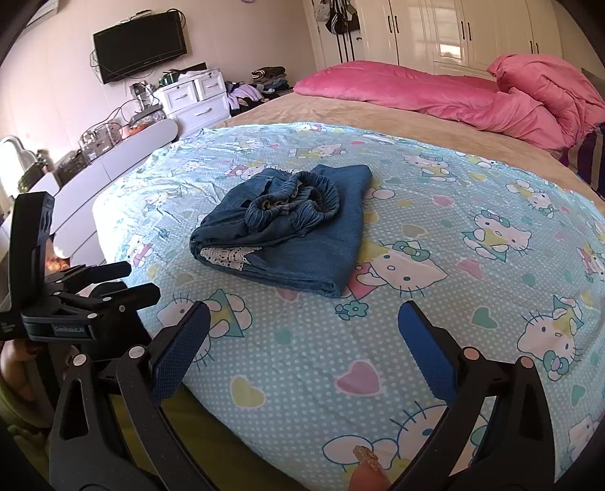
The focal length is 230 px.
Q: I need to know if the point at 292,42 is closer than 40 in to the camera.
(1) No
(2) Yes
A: (1)
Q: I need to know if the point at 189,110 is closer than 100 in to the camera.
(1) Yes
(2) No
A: (1)
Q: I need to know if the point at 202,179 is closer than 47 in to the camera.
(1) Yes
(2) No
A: (1)
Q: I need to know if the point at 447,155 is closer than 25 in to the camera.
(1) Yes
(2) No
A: (1)
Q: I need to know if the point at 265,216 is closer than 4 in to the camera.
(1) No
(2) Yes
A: (1)
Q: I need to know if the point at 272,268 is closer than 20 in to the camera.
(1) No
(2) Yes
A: (2)
